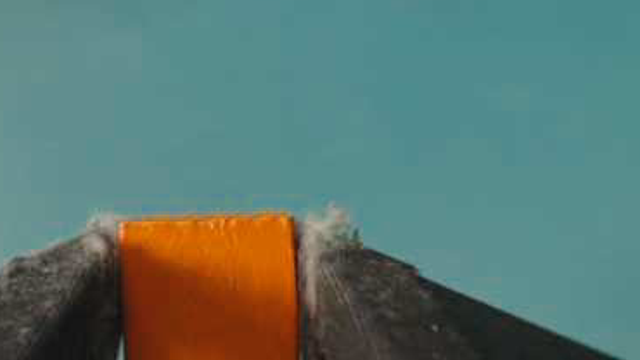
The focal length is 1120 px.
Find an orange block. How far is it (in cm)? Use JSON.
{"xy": [210, 307], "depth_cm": 13.9}
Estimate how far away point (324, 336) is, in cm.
12.9
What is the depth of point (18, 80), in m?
0.361
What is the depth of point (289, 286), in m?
0.139
